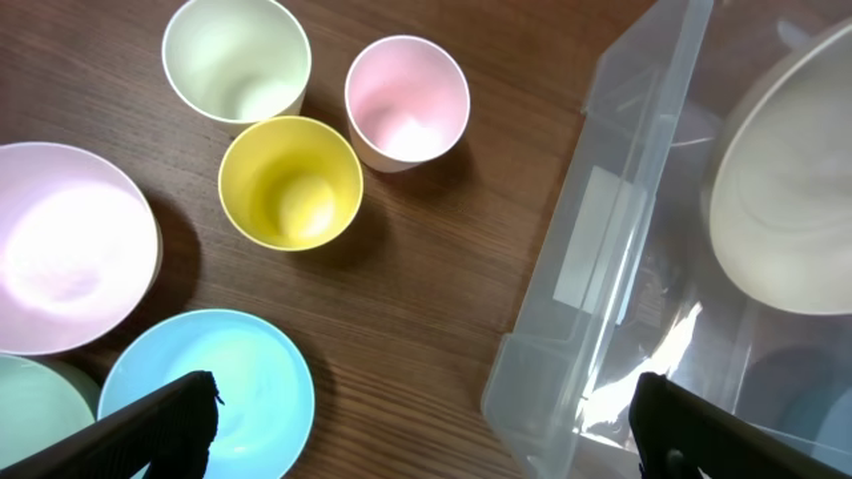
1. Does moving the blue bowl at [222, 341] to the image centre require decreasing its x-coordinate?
no
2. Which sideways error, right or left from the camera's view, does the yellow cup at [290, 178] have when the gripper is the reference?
left
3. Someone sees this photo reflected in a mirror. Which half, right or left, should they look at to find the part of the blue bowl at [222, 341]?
right
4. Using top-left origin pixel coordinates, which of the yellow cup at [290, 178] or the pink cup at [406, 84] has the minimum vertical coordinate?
the pink cup
